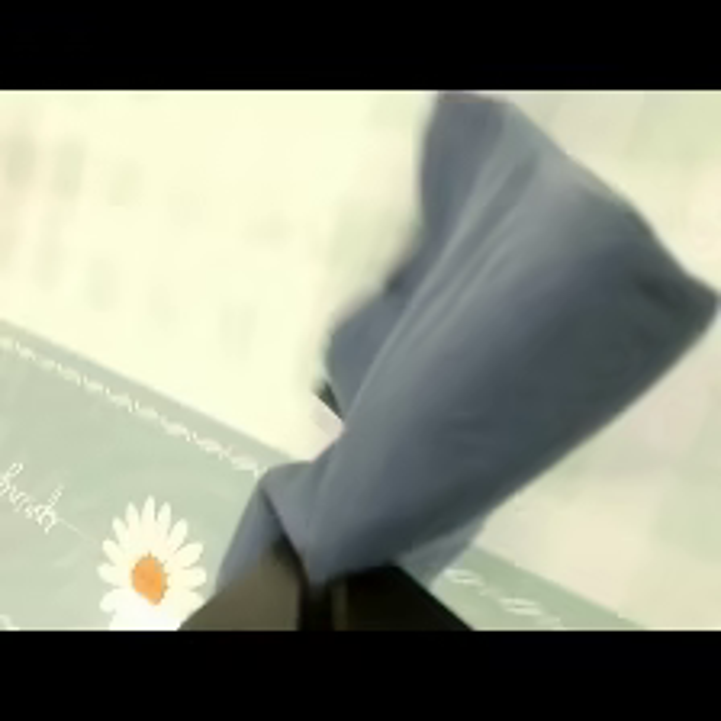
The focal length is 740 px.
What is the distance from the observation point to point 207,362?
21.36 inches

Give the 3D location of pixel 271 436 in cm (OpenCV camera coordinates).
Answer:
(-2.8, 2.4, 50.3)

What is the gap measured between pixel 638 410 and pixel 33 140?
600mm

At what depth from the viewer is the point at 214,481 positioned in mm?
537

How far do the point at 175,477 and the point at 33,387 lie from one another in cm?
20.6

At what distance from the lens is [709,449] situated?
0.338m

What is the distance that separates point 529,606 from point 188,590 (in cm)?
26.6

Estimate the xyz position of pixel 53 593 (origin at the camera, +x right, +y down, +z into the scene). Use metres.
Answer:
(-0.228, 0.170, 0.649)

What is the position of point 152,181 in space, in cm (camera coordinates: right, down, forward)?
(-12.8, -17.5, 59.1)

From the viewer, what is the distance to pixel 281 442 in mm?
497

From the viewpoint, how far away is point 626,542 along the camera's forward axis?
1.176 ft

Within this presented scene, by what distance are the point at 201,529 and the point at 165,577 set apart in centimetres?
5.5

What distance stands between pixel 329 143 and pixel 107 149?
0.249 metres

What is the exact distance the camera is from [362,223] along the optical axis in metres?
0.455

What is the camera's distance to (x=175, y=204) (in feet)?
1.880

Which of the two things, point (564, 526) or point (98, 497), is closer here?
point (564, 526)

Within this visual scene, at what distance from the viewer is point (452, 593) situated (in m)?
0.412

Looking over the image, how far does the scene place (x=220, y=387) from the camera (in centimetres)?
53.5

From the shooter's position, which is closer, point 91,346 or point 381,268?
point 381,268

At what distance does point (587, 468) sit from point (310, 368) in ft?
0.606
